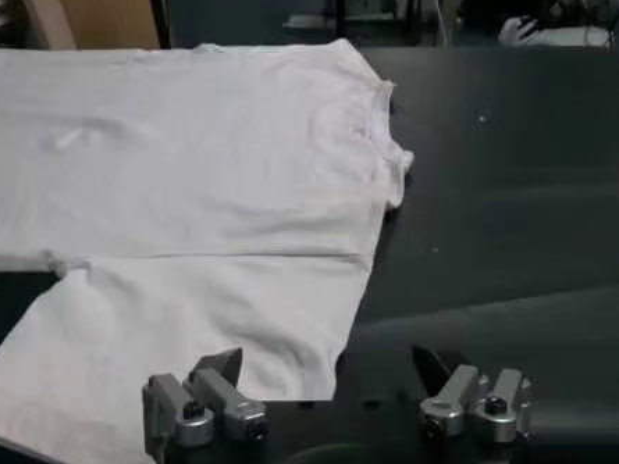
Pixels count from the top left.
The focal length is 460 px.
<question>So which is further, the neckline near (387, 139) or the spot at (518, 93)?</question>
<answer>The spot at (518, 93)</answer>
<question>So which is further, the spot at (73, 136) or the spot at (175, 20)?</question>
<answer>The spot at (175, 20)</answer>
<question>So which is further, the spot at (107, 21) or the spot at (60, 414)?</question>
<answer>The spot at (107, 21)</answer>
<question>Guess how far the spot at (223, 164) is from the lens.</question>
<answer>41 cm</answer>
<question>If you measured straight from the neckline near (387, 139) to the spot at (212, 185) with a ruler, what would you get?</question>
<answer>17 cm</answer>
